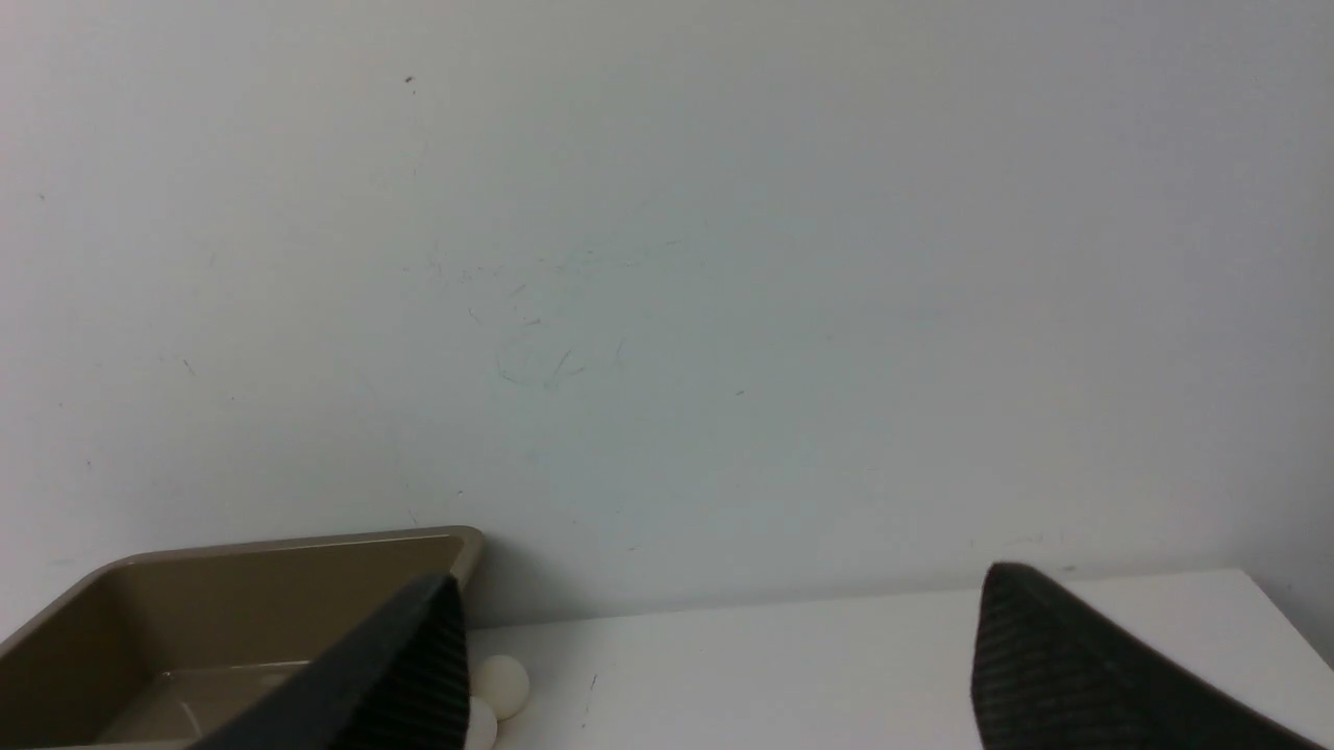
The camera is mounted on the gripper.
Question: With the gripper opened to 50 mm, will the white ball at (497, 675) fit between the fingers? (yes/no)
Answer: Yes.

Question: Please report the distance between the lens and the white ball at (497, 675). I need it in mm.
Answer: About 616 mm.

